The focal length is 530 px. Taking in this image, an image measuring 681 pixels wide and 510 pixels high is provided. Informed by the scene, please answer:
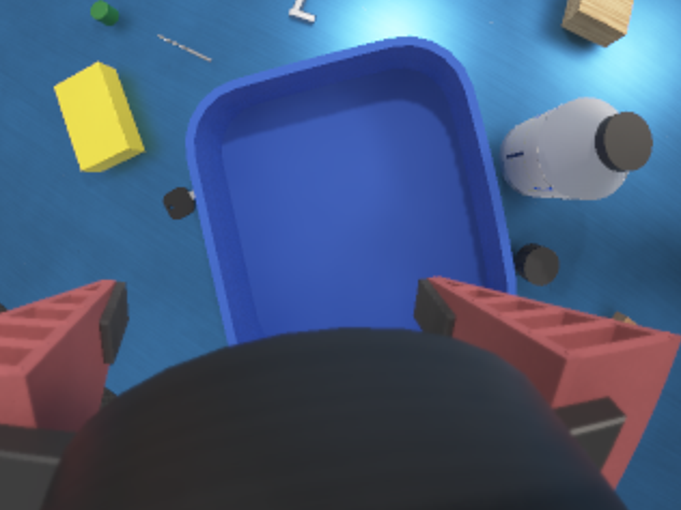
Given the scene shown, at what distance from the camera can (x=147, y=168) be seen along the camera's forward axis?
434 millimetres

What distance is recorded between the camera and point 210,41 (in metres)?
0.42

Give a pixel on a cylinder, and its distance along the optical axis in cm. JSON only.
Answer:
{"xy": [104, 13], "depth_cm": 39.5}

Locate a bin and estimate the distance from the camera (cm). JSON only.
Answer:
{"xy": [345, 190], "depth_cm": 42.4}

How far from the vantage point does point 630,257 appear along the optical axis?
16.57 inches

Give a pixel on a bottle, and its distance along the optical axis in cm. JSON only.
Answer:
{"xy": [576, 151], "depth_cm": 27.7}

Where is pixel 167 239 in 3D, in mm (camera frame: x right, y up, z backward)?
(-149, 12, -441)

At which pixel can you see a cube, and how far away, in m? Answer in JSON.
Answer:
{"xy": [600, 7], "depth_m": 0.354}

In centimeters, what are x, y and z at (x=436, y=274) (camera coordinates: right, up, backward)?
(7.8, -1.7, -42.8)

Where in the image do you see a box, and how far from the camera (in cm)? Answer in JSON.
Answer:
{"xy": [98, 119], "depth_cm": 39.6}

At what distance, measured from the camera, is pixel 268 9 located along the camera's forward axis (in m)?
0.41

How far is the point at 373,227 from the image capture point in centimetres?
42.7

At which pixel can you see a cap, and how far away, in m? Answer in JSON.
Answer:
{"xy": [537, 263], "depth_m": 0.397}

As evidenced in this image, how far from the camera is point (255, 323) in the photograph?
0.43 meters

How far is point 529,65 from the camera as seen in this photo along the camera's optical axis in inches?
15.99

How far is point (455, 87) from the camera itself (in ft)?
1.19
